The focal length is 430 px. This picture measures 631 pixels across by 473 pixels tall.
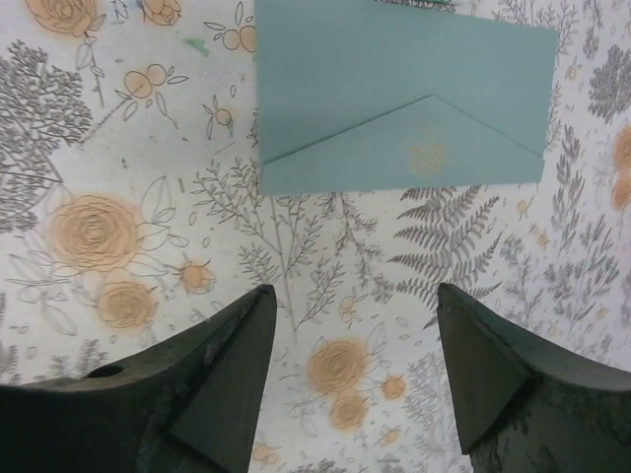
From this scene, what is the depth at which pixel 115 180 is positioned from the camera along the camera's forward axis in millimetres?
224

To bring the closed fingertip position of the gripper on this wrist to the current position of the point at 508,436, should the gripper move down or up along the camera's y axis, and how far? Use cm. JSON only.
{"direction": "down", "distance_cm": 1.7}

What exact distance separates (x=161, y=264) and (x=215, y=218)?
38 millimetres

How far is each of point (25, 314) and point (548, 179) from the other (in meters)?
0.356

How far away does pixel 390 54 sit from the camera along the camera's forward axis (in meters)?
0.255

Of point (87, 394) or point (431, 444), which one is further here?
point (431, 444)

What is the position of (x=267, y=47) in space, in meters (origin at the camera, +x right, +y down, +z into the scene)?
(-0.025, -0.101, 0.232)

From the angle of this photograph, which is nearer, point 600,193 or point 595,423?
point 595,423

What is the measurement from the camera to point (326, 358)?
29.4 cm

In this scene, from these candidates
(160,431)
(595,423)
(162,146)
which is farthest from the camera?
(162,146)

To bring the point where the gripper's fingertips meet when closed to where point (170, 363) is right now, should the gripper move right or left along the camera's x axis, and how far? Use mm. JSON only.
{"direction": "left", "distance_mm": 42}

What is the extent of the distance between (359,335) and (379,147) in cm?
13.0

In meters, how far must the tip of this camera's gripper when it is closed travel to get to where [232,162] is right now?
0.126

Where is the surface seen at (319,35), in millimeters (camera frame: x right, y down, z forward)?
(3, -112, 239)

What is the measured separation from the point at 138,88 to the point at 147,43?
0.021 meters

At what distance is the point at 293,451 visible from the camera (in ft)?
0.996

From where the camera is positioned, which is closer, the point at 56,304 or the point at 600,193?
the point at 56,304

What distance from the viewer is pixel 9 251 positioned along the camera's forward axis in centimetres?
21.7

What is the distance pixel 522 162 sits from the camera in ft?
1.012

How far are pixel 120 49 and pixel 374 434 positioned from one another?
0.301 metres

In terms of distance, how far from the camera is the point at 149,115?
0.728ft

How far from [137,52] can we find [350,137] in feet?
0.390

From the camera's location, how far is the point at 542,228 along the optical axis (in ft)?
1.102

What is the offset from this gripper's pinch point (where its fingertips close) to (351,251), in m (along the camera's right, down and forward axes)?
(0.010, -0.010, 0.131)

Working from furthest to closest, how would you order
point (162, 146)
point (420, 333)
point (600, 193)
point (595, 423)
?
point (600, 193)
point (420, 333)
point (162, 146)
point (595, 423)

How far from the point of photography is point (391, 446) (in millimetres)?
336

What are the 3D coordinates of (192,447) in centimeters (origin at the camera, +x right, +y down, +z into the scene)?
(-2.2, 3.8, 7.9)
